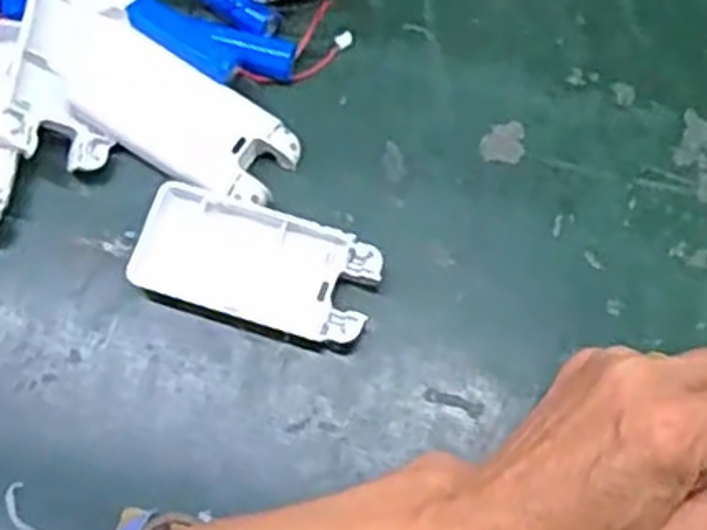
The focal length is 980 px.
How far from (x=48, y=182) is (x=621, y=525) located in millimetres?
269

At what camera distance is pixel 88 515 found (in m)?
0.375

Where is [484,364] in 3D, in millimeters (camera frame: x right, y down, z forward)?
(52, 40, 388)

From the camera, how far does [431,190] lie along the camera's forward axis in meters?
0.414

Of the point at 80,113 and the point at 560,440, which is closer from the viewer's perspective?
the point at 560,440

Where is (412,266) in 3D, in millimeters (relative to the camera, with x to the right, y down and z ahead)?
(24, 1, 403)

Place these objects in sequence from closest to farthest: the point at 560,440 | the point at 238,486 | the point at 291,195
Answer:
the point at 560,440 < the point at 238,486 < the point at 291,195

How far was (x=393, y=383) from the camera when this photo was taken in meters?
0.389

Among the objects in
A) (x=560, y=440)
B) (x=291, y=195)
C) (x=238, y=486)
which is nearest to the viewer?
(x=560, y=440)

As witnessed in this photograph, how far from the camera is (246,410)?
0.386 meters

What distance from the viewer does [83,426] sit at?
387mm

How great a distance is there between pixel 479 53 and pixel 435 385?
148 millimetres

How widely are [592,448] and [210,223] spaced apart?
0.178 metres

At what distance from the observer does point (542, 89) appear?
0.428 meters

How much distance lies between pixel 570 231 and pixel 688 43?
10.5 cm

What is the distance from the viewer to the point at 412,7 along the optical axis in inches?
17.27

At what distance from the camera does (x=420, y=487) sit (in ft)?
1.103

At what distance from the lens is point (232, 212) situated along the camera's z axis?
40.1 centimetres

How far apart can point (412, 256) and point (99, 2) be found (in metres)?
0.171

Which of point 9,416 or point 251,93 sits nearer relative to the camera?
point 9,416

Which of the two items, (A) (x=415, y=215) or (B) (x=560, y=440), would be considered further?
(A) (x=415, y=215)

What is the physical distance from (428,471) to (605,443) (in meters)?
0.066

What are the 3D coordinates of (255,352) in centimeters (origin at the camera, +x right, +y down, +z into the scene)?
(-3.9, 3.5, 39.3)
